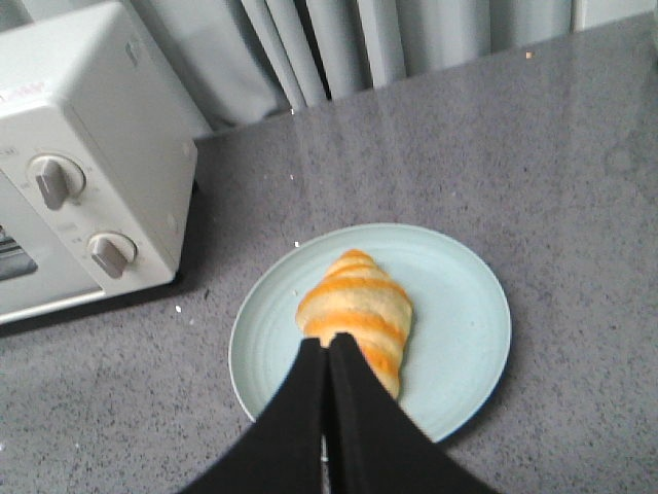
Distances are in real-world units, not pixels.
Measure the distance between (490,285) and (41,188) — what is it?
31.6cm

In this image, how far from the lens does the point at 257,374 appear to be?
14.71 inches

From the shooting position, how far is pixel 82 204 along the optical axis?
14.63 inches

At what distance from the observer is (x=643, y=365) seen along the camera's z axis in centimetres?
31.9

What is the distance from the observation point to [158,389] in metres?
0.395

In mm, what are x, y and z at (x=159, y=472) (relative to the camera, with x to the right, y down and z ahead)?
(-112, 160, 345)

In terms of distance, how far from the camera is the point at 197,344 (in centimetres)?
41.8

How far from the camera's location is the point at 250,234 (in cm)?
50.2

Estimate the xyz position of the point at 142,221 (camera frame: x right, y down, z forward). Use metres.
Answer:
(-0.143, -0.010, 0.396)

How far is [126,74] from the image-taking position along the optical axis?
1.404ft

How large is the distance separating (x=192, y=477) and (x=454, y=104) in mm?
461

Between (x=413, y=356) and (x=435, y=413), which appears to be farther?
(x=413, y=356)

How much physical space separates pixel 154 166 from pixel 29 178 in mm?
107

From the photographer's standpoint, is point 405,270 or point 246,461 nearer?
point 246,461

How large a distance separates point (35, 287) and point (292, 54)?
1.239ft

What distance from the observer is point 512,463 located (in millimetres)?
297

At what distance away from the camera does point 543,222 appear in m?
0.423

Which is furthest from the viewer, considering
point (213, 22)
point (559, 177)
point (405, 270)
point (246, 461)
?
point (213, 22)

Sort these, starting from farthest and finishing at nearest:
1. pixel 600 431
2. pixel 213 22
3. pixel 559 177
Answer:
pixel 213 22, pixel 559 177, pixel 600 431

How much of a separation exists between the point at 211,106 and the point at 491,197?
1.276 feet

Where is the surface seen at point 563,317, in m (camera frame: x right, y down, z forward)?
(0.166, 0.057, 0.356)

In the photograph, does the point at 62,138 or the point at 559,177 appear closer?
the point at 62,138

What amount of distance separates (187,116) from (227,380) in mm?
387
